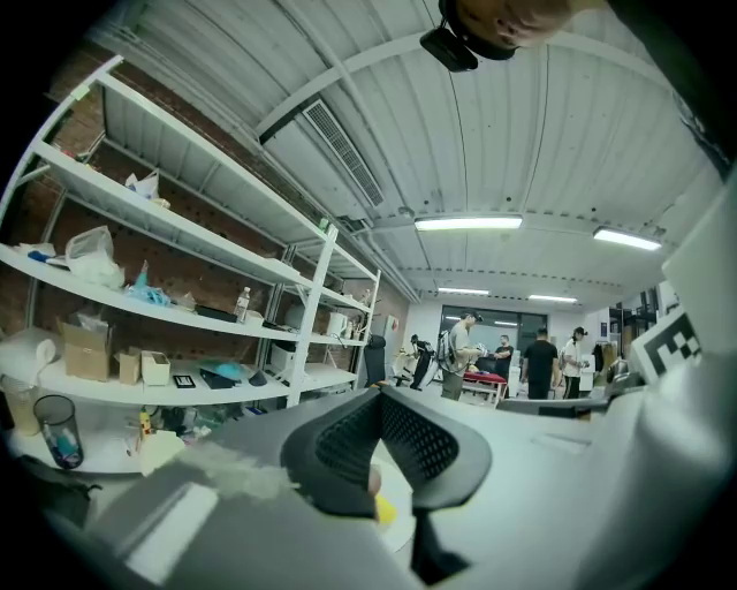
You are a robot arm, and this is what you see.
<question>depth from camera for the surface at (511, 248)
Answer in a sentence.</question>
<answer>That's 2.26 meters.</answer>
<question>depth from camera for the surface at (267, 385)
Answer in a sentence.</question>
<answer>That's 1.05 meters.</answer>
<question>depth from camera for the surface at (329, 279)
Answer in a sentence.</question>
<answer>That's 2.27 meters.</answer>
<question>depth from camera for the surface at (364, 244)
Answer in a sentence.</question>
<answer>That's 2.53 meters.</answer>
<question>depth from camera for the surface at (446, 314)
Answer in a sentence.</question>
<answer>That's 4.96 meters.</answer>
